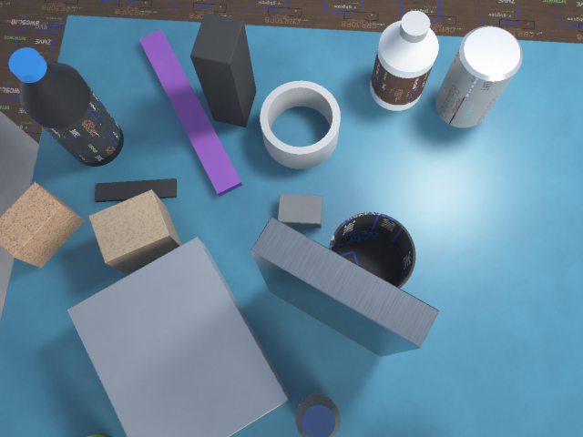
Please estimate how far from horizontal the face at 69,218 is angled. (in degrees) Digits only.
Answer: 90
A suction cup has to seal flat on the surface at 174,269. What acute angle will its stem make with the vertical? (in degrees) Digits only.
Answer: 0
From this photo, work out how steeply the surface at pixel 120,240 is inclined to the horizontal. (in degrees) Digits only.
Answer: 0
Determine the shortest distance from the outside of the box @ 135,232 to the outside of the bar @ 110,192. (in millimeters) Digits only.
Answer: 11
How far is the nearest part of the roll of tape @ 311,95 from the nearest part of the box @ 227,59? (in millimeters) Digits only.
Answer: 22
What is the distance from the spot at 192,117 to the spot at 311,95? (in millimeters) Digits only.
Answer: 151
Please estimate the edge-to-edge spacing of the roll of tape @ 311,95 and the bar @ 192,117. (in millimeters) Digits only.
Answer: 47
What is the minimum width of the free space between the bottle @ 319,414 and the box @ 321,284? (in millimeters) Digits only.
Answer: 66
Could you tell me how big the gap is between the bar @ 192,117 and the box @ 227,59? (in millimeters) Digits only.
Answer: 6
